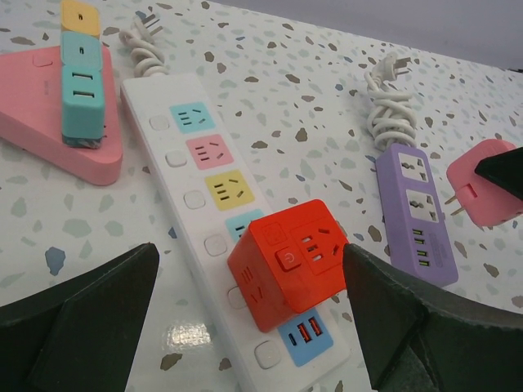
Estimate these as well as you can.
<question>Would the tool's pointing direction hit within 20 millimeters of the red cube adapter at pixel (286, 259)? Write 1 for yes and 0 for no.</question>
<answer>0</answer>
<question>How big is the sideways gap from the hand to the teal adapter at pixel (82, 83), and which way? In mm, please. No need to be exact. Just the number. Use signs: + is right.</question>
<answer>-119</answer>
<question>How far is it, along the gripper's heading, from the fingertips to the pink triangular socket block? In mm, please. No need to be exact. Just the number.</question>
<answer>165</answer>
<question>gripper has to go left to reach the purple power strip at pixel (420, 248)? Write 1 for yes and 0 for no.</question>
<answer>0</answer>
<question>Straight-line distance, gripper fingertips to the long white power strip at pixel (211, 193)? In mm, please. No need to be exact. Just the number.</question>
<answer>121</answer>
<question>In which direction and by how much should the end effector translate sideways to align with the pink triangular socket block? In mm, please. No need to be exact. Just the number. Positive means right.</question>
<answer>-182</answer>
<question>Report the depth value at the red cube adapter at pixel (286, 259). In mm, please. No need to be exact. Just the number.</question>
<answer>181</answer>
